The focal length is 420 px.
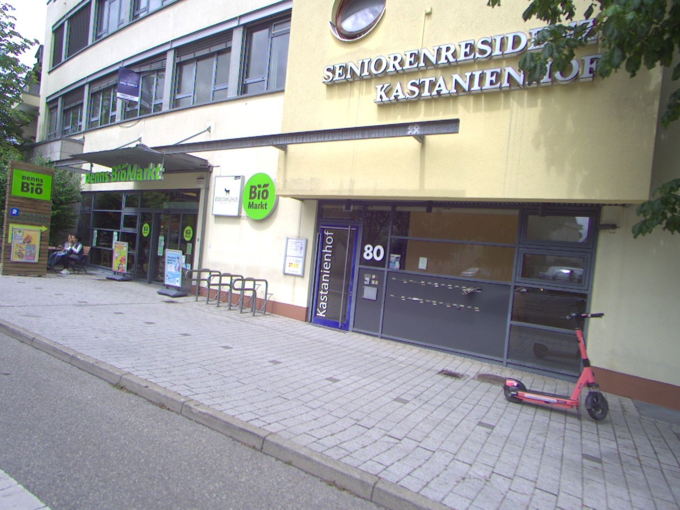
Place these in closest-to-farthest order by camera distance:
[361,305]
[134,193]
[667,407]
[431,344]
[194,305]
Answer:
1. [667,407]
2. [431,344]
3. [361,305]
4. [194,305]
5. [134,193]

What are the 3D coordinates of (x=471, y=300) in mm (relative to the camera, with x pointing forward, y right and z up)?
(7649, 2371, -796)

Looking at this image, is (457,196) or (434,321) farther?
(434,321)

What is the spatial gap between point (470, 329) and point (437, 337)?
0.62 m

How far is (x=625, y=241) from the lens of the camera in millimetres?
6545

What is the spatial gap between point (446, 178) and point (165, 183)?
8.86 metres

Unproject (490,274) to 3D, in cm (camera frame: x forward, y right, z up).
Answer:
(897, 316, -41)

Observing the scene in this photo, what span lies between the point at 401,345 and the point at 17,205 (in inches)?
419

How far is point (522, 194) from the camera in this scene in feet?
21.4

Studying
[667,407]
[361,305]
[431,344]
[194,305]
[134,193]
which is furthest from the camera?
[134,193]

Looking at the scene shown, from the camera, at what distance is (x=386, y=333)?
27.5 ft

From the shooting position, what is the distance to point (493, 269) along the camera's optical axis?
8942 mm

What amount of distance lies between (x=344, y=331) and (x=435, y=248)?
110 inches

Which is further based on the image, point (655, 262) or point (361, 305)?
point (361, 305)

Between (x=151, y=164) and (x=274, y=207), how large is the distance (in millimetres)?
3312

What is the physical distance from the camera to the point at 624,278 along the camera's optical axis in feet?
21.4

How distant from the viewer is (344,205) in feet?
30.8

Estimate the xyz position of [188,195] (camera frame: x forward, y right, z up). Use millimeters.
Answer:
(14333, -5231, 1959)

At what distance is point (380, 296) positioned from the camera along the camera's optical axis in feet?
28.1

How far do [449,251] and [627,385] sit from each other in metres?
4.07

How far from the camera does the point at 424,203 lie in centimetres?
816

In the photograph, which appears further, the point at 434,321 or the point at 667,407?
the point at 434,321

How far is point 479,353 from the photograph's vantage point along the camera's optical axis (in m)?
7.56
